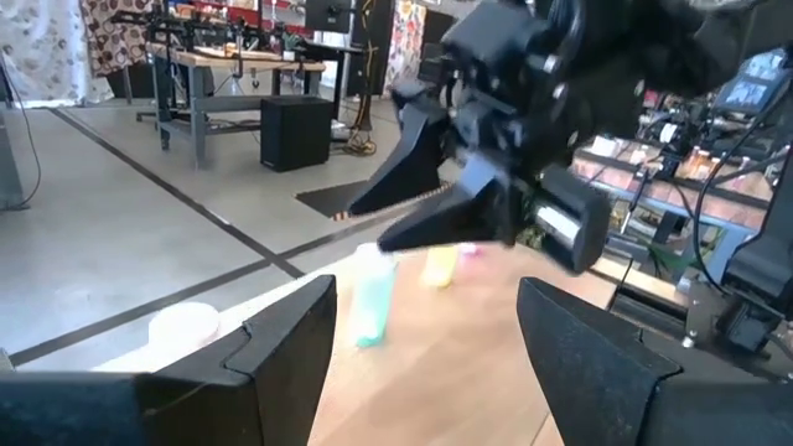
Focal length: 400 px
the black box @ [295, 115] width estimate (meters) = 0.58
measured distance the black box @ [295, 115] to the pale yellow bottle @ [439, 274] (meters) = 3.16
